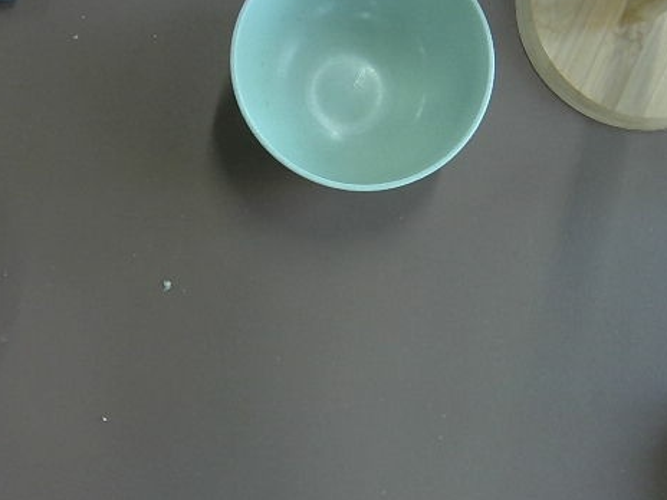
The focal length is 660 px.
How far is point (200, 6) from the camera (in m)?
0.398
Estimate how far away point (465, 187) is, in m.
0.391
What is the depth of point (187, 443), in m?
0.375
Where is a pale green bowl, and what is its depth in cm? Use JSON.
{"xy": [362, 62], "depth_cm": 38.4}
